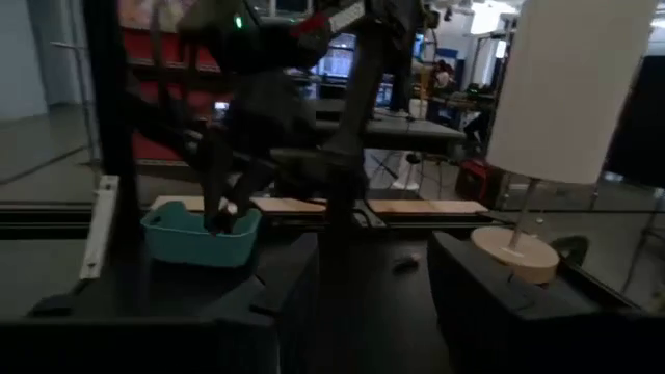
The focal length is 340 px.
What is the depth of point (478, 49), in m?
4.58
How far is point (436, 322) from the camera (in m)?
0.43
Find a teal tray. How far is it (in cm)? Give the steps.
Pixel: (181, 243)
Opposite edges: (146, 229), (254, 239)
Size in the image = √((254 − 146)² + (239 − 229)²) = 108 px
Actual size ≈ 14.5 cm
Distance = focal length × actual size ÷ size in the image = 340 × 14.5 ÷ 108 = 45.6 cm
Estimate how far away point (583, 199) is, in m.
3.37
